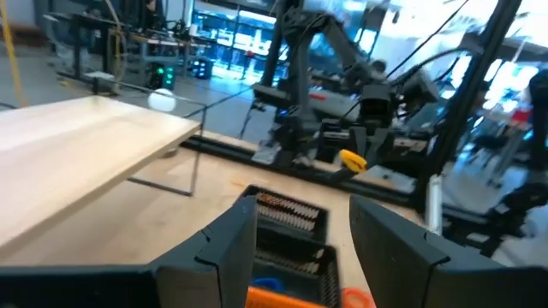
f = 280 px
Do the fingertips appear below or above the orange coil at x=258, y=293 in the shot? Above
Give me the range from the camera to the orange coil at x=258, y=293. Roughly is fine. Roughly 0.29 m
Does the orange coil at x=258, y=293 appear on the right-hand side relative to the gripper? No
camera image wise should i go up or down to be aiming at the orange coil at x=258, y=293 Down
